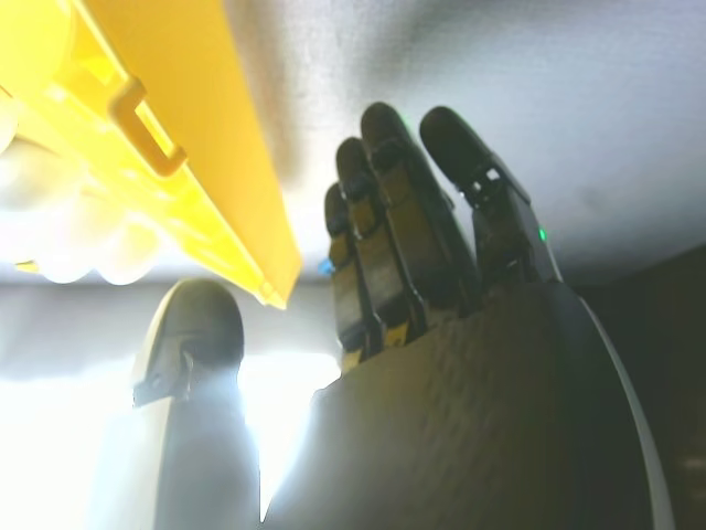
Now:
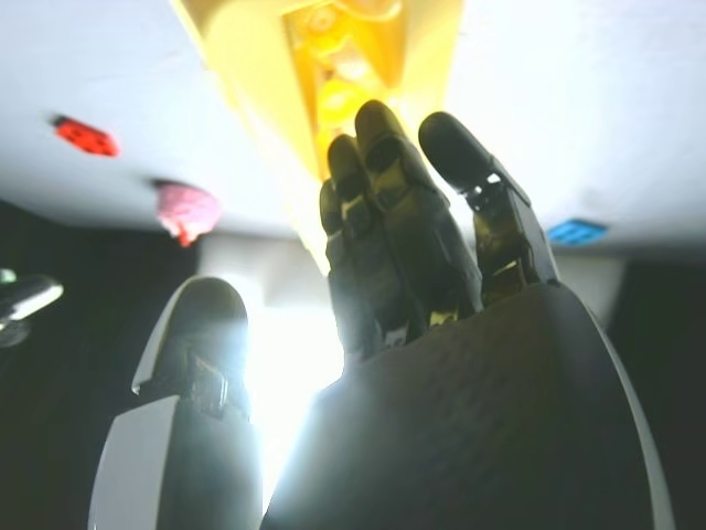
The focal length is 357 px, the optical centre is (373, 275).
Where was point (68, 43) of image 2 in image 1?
out of view
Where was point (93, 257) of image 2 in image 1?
out of view
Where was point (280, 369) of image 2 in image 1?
[26, 455]
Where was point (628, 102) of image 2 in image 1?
[305, 137]
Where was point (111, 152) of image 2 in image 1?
out of view
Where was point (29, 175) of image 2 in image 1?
out of view
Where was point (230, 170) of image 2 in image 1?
out of view
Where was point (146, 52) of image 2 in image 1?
out of view
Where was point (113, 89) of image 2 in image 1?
out of view
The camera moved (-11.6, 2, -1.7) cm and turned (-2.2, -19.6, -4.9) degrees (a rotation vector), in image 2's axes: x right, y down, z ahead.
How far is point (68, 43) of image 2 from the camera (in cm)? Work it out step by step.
Same point in image 1: out of view, so can't triangulate
Estimated depth ≈ 21.9 cm
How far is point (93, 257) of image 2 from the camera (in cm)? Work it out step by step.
Same point in image 1: out of view, so can't triangulate
Estimated depth ≈ 62.1 cm
